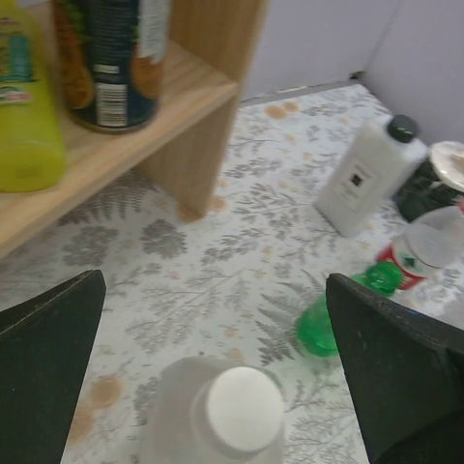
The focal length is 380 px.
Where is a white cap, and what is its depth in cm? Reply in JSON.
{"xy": [243, 406], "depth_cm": 17.8}
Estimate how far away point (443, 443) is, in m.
0.073
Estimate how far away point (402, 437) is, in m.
0.089
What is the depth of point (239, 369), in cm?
18.8
